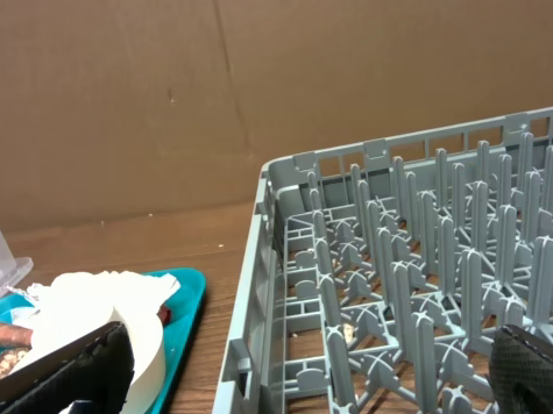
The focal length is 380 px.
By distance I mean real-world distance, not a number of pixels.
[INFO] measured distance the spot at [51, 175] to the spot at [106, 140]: 5.2 inches
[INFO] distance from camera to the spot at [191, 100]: 23.6 inches
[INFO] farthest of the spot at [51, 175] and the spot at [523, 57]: The spot at [51, 175]
